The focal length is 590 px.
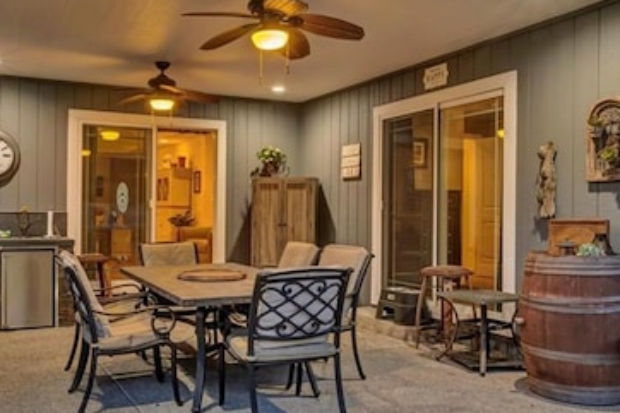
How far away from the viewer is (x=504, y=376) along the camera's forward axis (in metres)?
4.23

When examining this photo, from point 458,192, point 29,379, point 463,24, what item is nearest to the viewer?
point 29,379

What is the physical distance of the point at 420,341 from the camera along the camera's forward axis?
517cm

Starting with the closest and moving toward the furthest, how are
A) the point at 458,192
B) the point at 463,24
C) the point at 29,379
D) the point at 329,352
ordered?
the point at 329,352 → the point at 29,379 → the point at 463,24 → the point at 458,192

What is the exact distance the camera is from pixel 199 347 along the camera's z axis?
3.26 meters

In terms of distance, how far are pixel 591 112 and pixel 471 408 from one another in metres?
2.15

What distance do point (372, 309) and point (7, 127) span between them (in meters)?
4.25

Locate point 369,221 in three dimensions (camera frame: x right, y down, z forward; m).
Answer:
(0.61, 0.16, 6.37)

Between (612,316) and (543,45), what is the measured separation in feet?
6.67

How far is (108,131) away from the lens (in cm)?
638

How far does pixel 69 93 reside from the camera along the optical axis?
20.1ft

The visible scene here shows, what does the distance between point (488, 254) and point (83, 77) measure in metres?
4.35

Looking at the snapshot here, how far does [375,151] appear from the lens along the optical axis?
6251 mm

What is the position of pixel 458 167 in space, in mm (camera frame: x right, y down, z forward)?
(1307, -358, 5456)

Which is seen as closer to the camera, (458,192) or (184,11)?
(184,11)

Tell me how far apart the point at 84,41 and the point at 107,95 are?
175 cm

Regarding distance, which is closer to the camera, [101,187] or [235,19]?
[235,19]

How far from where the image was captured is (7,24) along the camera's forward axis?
416 centimetres

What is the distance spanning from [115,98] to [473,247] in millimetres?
4081

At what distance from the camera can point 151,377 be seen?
383cm

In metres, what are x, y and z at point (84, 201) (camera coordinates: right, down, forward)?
(-2.50, -0.06, 6.24)

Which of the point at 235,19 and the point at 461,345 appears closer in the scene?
the point at 235,19

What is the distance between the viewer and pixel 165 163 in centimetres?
908
